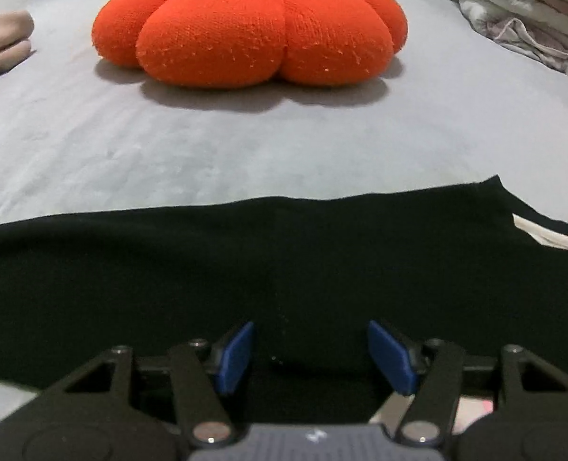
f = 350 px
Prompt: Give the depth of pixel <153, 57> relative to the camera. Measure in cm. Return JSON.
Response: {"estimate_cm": 26.3}

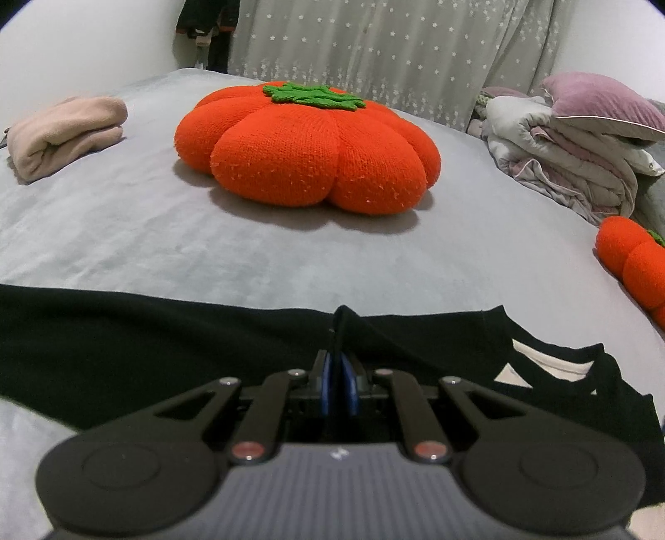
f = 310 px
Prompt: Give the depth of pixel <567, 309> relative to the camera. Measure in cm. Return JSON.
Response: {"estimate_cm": 32.2}

